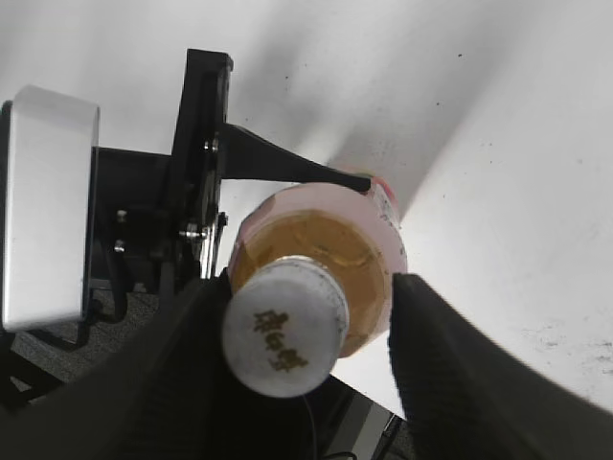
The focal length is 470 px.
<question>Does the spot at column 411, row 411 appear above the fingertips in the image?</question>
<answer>Nope.</answer>
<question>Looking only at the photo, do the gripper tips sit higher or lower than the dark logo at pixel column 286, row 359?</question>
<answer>Higher.</answer>
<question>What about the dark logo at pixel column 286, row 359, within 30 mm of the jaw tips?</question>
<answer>Yep.</answer>
